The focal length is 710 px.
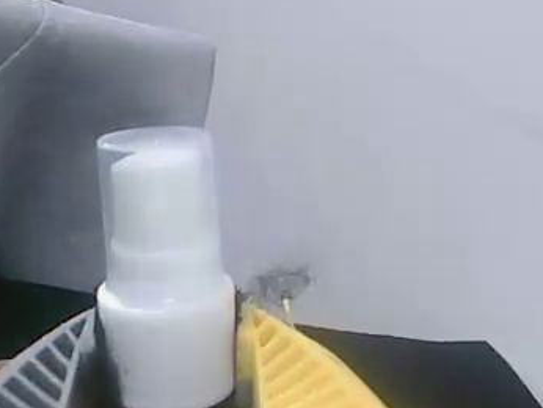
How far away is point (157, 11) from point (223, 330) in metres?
1.487

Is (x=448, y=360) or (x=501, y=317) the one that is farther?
(x=501, y=317)

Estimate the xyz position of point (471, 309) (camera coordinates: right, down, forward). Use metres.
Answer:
(0.278, 0.148, 1.036)

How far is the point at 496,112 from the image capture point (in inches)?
40.90

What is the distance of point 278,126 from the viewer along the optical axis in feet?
4.207

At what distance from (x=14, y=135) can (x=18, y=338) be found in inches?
5.44

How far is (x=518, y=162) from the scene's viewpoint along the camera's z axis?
1.013 m

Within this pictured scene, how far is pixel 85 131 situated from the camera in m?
0.494

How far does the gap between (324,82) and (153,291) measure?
1.140 meters

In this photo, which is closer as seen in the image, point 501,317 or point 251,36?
point 501,317

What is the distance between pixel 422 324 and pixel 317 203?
26.5cm

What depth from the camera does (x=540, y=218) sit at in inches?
38.88

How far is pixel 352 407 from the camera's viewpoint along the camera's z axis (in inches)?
3.97

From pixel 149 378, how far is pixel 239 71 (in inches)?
49.85

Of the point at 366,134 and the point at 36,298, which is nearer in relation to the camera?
the point at 36,298

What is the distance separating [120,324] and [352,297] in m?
1.062

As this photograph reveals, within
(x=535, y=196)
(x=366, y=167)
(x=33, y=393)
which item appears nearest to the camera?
(x=33, y=393)

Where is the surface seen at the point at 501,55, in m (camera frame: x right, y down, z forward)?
(0.321, -0.208, 1.041)

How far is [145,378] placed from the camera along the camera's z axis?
0.119 metres

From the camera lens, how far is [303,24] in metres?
1.268

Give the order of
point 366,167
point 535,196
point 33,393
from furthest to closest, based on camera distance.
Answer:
point 366,167 > point 535,196 > point 33,393

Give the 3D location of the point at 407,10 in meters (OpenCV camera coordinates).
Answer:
(0.210, -0.302, 1.139)

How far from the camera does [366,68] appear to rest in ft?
3.864
